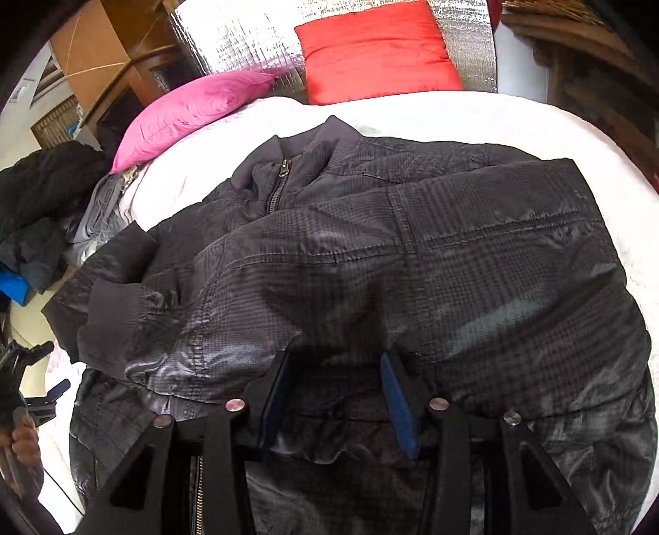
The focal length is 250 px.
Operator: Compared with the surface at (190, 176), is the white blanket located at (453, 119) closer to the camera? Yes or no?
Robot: Yes
